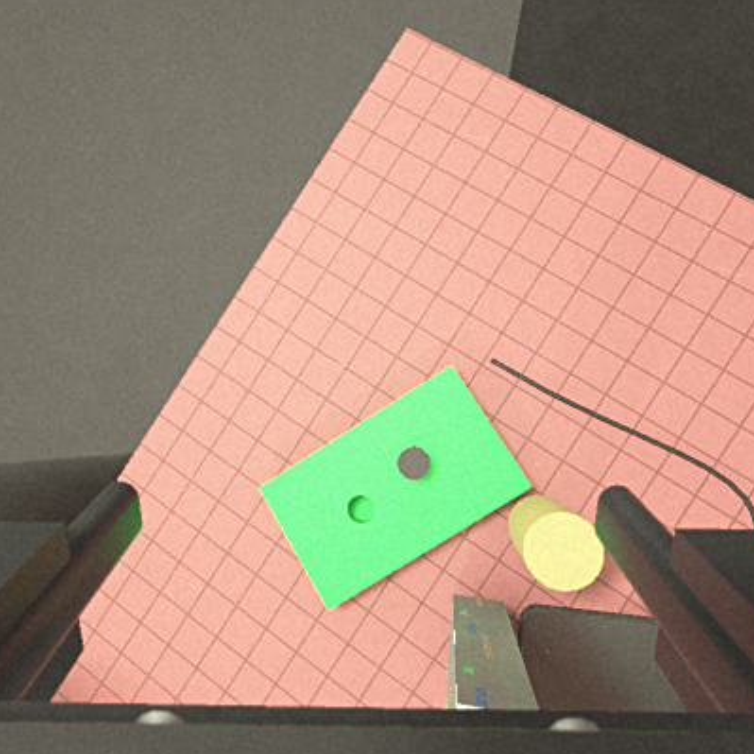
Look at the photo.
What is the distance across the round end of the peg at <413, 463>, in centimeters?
1.9 centimetres
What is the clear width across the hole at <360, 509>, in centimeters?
1.7 centimetres
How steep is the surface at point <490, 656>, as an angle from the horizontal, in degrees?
90°
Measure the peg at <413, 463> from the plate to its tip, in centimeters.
1.1 centimetres
